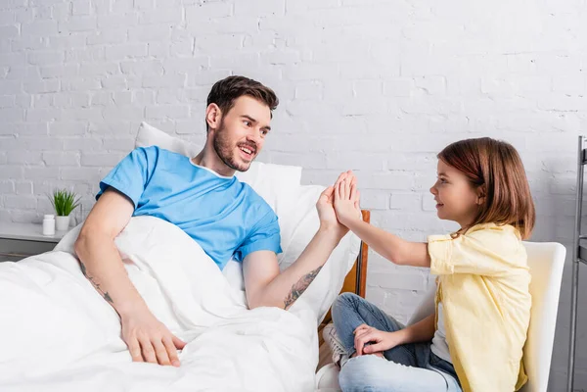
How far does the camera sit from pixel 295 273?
4.72 feet

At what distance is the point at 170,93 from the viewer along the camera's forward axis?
2.46m

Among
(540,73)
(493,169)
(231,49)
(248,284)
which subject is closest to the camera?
(493,169)

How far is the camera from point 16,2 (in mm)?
2750

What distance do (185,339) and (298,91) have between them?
50.8 inches

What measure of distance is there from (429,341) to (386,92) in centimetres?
106

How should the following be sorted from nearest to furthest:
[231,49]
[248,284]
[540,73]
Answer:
[248,284]
[540,73]
[231,49]

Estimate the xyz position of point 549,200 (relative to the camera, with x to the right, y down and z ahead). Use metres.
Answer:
(0.93, 0.02, 1.97)

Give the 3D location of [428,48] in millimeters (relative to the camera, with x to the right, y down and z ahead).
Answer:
(521, -567, 2082)

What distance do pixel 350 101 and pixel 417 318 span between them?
1.00 metres

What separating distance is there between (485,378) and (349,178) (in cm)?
60

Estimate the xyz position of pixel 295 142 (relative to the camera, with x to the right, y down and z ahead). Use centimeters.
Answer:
(1, -22, 226)

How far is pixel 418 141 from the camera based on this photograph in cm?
210

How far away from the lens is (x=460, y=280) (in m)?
1.25

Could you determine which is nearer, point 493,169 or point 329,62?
point 493,169

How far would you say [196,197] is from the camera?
5.24ft

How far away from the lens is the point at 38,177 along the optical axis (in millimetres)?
2730

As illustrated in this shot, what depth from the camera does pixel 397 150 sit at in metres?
2.13

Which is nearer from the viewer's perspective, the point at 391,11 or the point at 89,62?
the point at 391,11

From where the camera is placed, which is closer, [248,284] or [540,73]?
[248,284]

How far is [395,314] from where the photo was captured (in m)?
2.15

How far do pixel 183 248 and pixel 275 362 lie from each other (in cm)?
42

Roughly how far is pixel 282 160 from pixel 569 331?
124 centimetres
